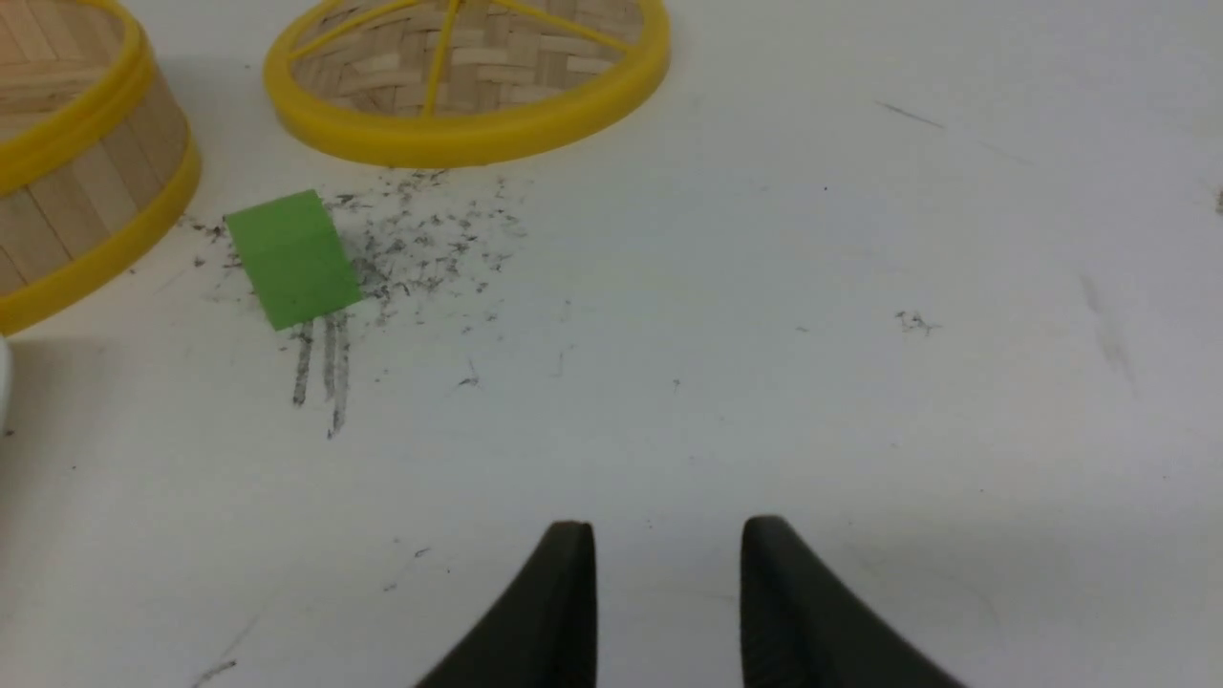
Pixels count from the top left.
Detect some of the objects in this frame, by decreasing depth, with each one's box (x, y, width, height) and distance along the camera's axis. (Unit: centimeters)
- yellow bamboo steamer lid: [265, 0, 405, 167]; 42.0 cm
- yellow bamboo steamer basket: [0, 0, 201, 334]; 34.8 cm
- green cube: [226, 191, 136, 140]; 31.6 cm

